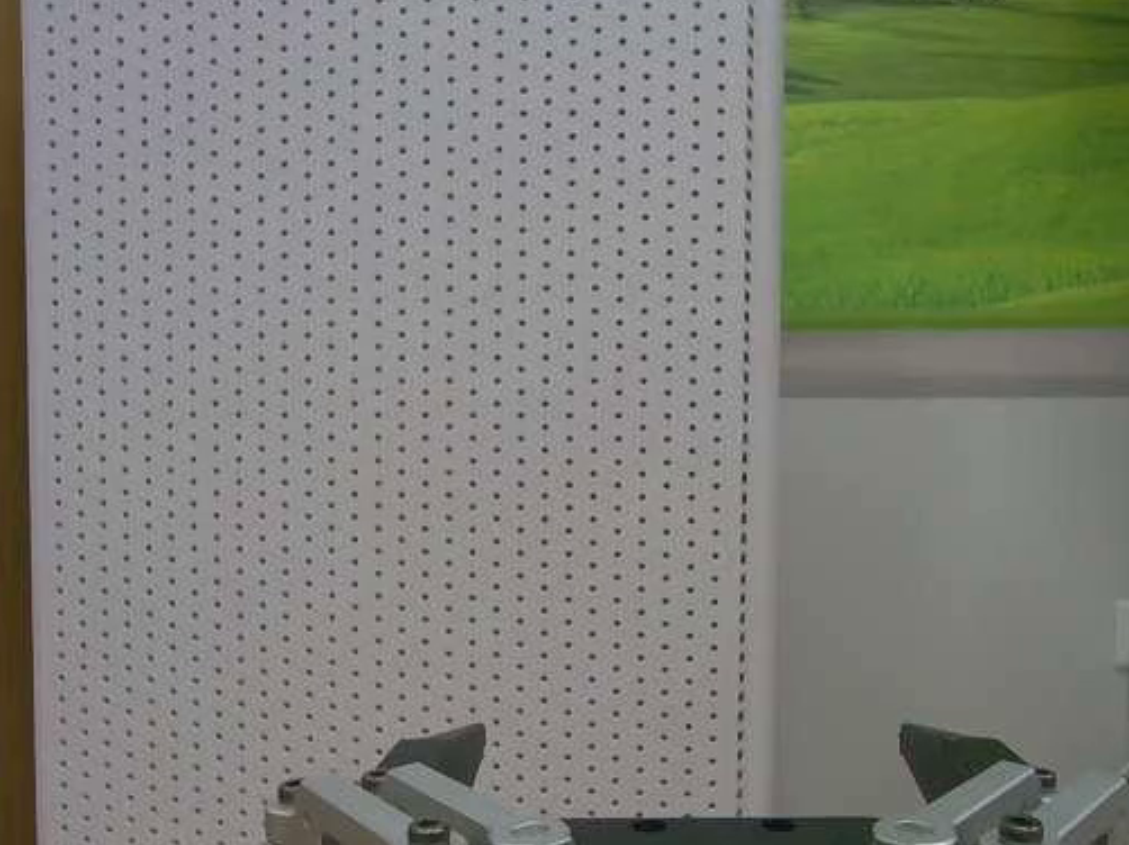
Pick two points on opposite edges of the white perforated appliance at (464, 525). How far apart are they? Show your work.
Physical size ~ 52.5 cm
Endpoints: (34, 525), (756, 525)
Apparent size = 756 - 34 = 722 px
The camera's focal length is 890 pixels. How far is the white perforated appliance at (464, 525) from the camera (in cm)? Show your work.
Depth = focal length * physical size / apparent size = 890 * 52.5 / 722 = 64.7 cm
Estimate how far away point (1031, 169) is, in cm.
109.2
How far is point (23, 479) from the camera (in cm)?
72.7
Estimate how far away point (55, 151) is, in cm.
63.0
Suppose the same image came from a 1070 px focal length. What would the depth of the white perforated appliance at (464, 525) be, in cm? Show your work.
Depth = focal length * physical size / apparent size = 1070 * 52.5 / 722 = 77.8 cm
